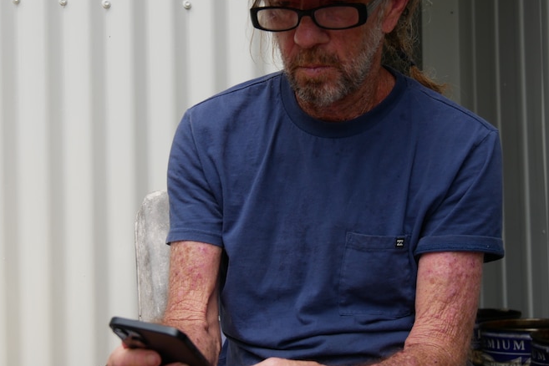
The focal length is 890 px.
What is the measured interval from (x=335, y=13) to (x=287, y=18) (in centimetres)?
12

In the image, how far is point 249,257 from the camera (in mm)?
2244

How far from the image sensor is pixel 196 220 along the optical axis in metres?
2.27

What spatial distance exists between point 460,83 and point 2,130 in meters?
2.22

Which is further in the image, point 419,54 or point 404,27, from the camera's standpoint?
point 419,54

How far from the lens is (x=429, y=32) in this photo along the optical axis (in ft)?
14.2

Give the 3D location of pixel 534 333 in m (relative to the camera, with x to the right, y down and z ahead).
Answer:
(0.94, 0.55, 3.20)

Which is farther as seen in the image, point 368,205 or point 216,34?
point 216,34

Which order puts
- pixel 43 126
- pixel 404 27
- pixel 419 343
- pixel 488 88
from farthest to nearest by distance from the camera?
pixel 488 88
pixel 43 126
pixel 404 27
pixel 419 343

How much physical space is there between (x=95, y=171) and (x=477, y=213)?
5.05 ft

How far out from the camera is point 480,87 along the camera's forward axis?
4229 millimetres

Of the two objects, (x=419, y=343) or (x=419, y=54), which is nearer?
(x=419, y=343)

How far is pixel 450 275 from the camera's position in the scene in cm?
214

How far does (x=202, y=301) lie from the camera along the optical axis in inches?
87.8

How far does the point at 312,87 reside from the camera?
223 centimetres

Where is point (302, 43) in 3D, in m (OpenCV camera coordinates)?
(0.07, -0.35, 2.19)

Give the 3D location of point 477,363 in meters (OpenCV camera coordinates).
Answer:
(0.79, 0.70, 3.42)

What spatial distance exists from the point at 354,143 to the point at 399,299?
1.37 feet

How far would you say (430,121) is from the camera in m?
2.32

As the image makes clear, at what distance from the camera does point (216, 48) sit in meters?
3.20

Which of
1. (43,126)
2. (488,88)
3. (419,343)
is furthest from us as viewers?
(488,88)

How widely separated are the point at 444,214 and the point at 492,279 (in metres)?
2.10

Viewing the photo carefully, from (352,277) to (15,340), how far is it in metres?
1.57
